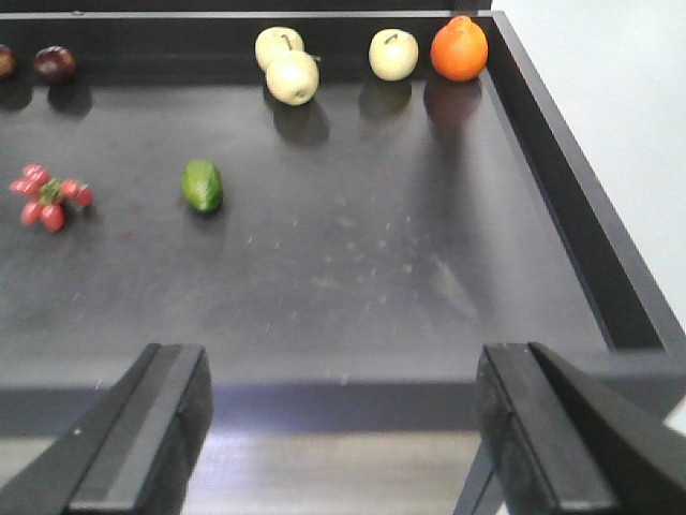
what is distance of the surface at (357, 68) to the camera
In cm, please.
93 cm
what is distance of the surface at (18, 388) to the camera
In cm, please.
42 cm
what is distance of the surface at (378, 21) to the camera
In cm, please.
93 cm
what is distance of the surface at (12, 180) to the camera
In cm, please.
71 cm
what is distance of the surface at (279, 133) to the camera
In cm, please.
79 cm
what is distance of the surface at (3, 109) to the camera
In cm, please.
84 cm
